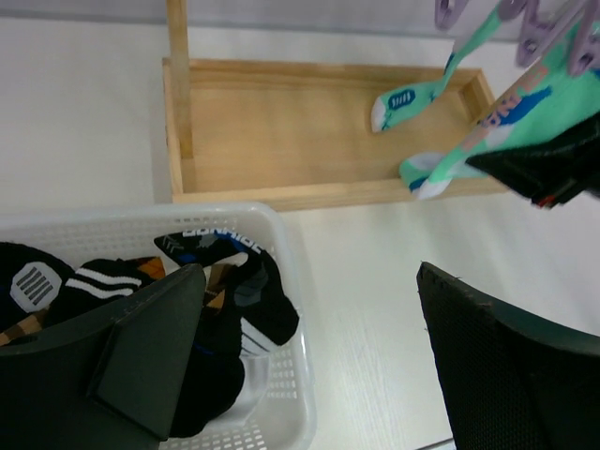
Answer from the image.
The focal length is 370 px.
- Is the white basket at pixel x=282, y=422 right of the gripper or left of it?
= left
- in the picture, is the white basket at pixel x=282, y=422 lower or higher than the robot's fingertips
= lower
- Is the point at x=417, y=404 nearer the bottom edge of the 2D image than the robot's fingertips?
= yes
